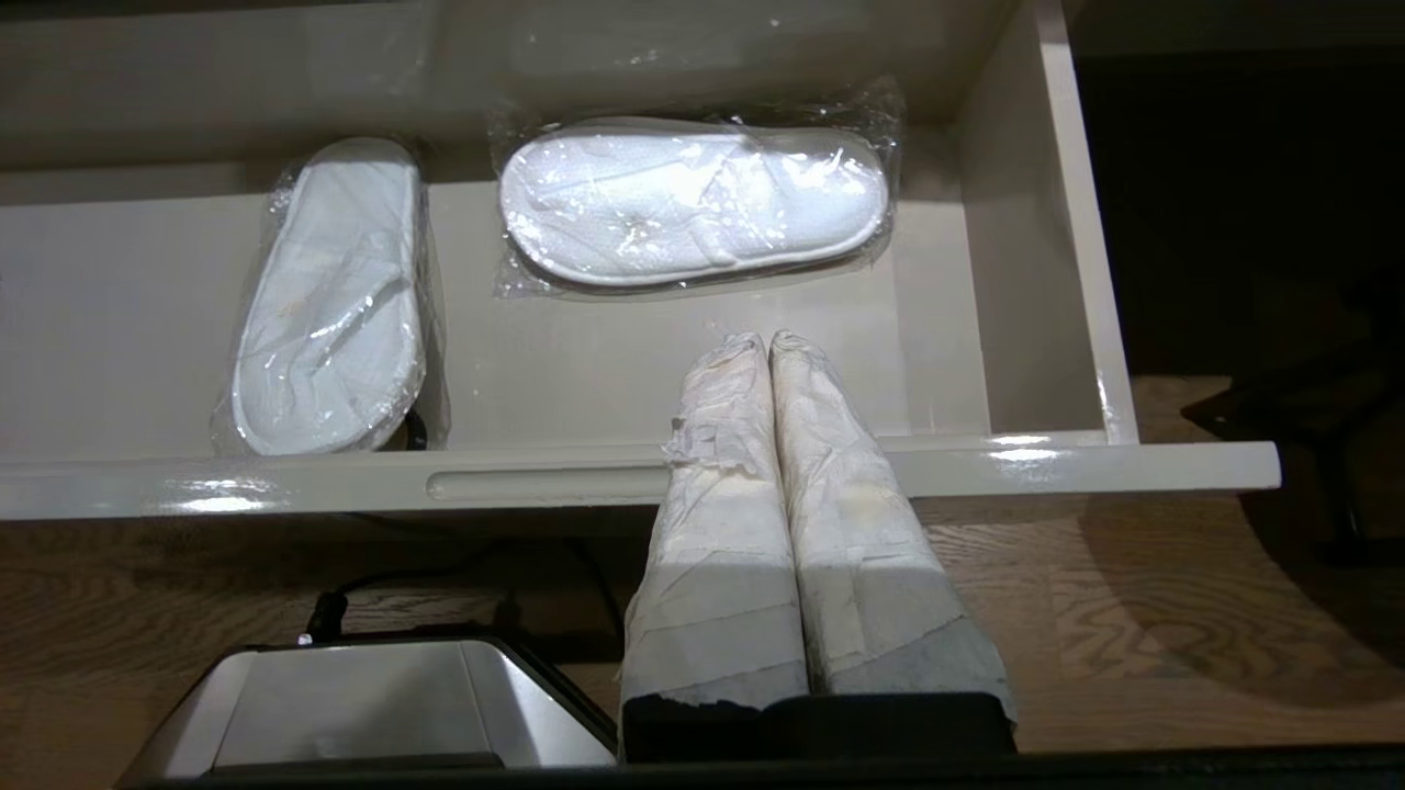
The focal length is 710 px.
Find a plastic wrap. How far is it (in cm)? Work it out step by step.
Position in the image: (661, 199)
Edge pixels: (499, 207), (897, 173)
Size in the image = √((897 − 499)² + (207 − 173)²) = 399 px
Physical size ≈ 29.0 cm
Distance from the camera = focal length × physical size / size in the image = 710 × 29.0 / 399 = 51.6 cm
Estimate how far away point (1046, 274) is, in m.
0.41
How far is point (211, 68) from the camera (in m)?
0.46
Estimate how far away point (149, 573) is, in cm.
88.4
